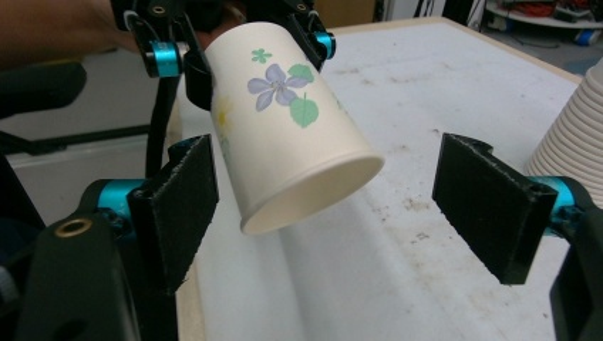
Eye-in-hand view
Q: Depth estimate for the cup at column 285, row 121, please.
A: about 11.5 cm
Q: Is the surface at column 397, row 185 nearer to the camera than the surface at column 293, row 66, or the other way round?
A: the surface at column 293, row 66
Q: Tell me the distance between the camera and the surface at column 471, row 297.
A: about 19.6 cm
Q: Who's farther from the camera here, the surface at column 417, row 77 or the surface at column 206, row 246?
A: the surface at column 417, row 77
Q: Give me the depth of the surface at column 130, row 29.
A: about 14.7 cm
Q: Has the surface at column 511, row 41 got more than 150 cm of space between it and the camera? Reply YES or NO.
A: YES
